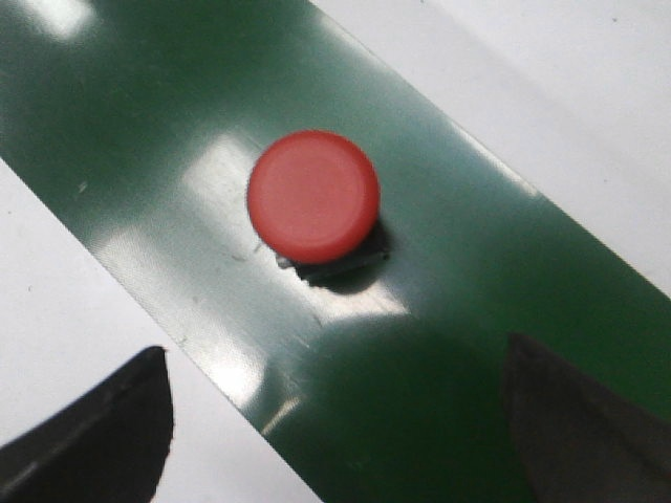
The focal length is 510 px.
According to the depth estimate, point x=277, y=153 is 13.8 cm from the camera.
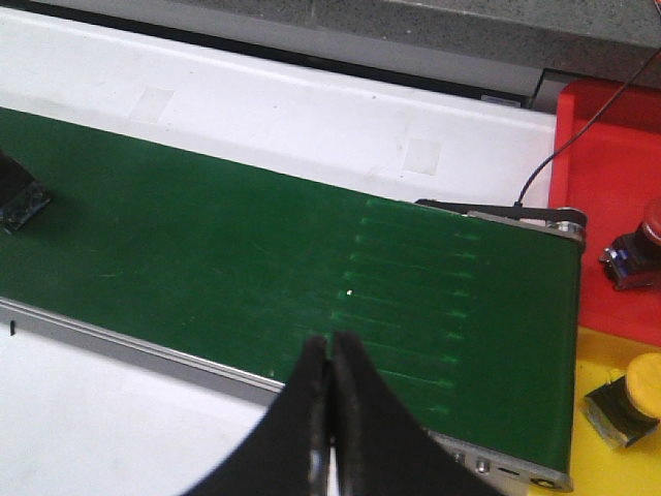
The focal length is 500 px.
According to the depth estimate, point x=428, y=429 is 27.8 cm from the camera.
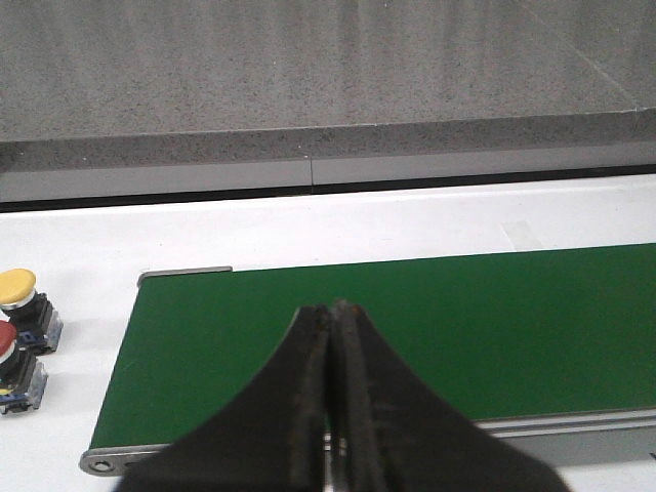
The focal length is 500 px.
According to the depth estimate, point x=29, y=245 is 56.5 cm from the camera.
